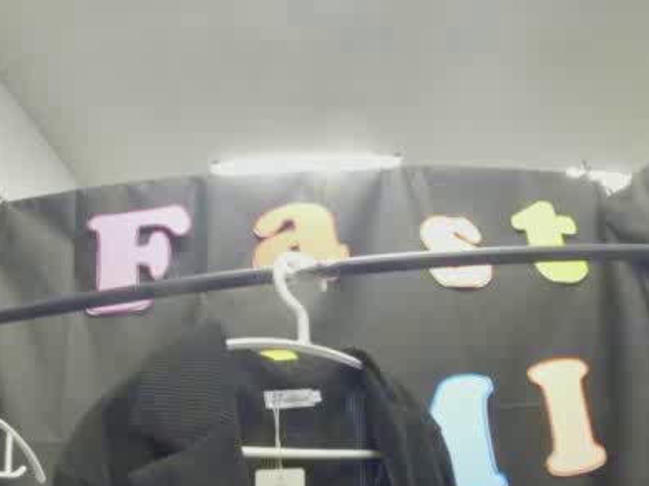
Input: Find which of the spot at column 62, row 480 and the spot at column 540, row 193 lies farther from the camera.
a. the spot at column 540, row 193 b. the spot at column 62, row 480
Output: a. the spot at column 540, row 193
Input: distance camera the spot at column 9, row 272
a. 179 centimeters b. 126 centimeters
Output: b. 126 centimeters
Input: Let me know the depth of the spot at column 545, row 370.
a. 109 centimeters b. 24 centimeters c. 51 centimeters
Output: a. 109 centimeters
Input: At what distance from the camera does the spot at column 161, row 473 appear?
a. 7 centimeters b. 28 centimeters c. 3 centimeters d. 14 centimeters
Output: b. 28 centimeters
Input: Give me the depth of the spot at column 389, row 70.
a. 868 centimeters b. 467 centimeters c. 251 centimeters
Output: c. 251 centimeters
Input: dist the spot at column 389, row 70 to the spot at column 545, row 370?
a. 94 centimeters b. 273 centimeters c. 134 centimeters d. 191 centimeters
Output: d. 191 centimeters
